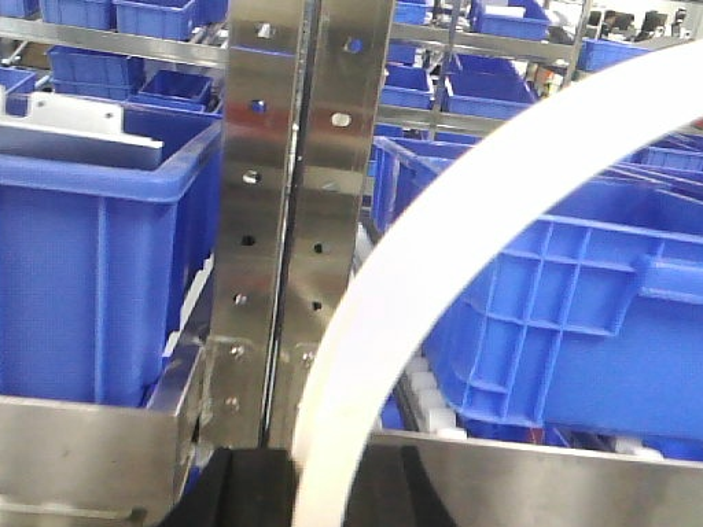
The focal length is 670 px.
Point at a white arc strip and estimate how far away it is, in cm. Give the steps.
Location: (338, 412)
Edges: (295, 464), (680, 46)
Apparent span = √((680 - 295)² + (464 - 46)²) = 568 px
Real span ≈ 8.1 cm
Distance = focal length × real span / apparent span = 670 × 8.1 / 568 = 9.6 cm
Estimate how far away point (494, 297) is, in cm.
46.5
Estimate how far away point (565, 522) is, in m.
0.48
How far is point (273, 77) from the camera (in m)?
0.45
